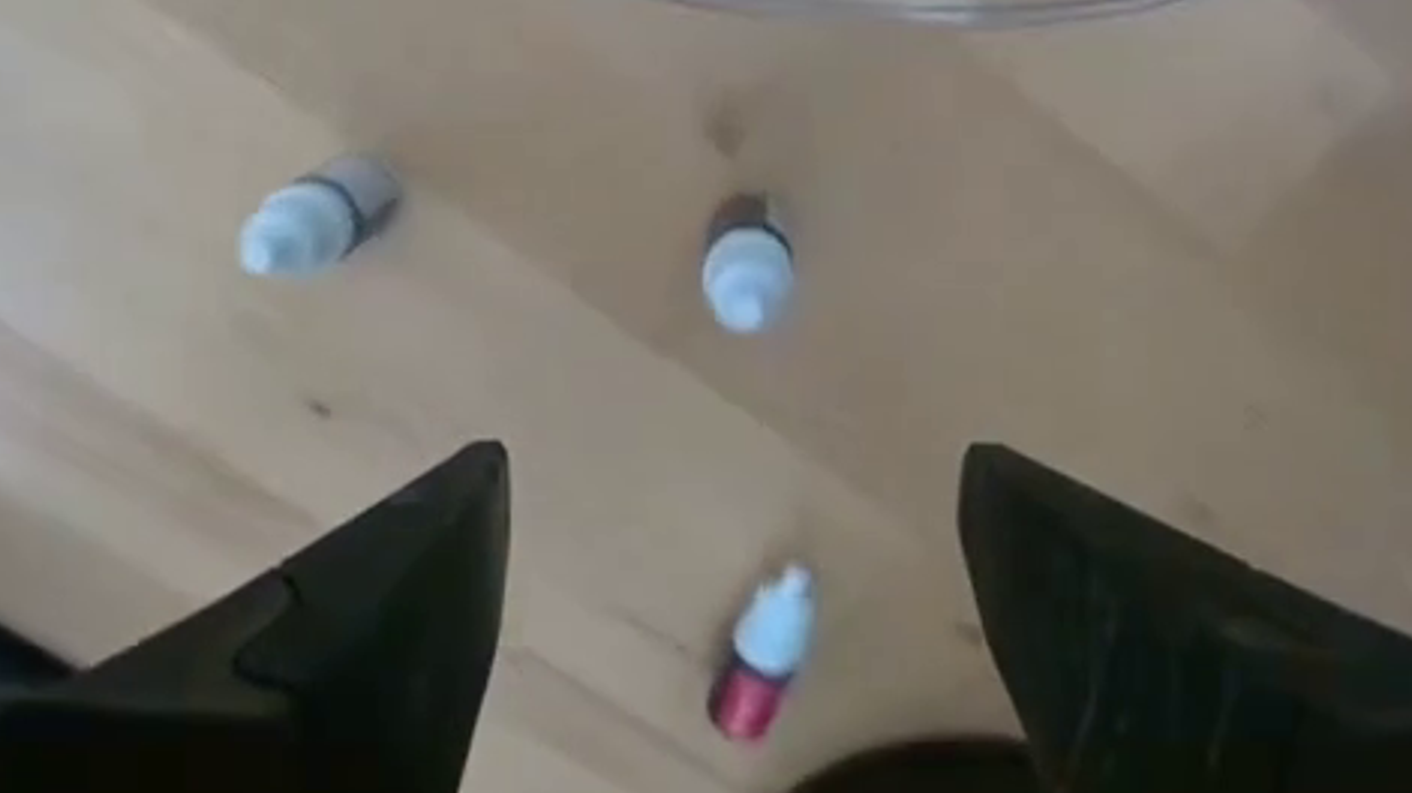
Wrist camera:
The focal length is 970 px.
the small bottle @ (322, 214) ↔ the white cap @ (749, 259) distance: 0.082 m
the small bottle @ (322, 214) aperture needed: 0.017 m
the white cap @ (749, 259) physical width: 0.016 m
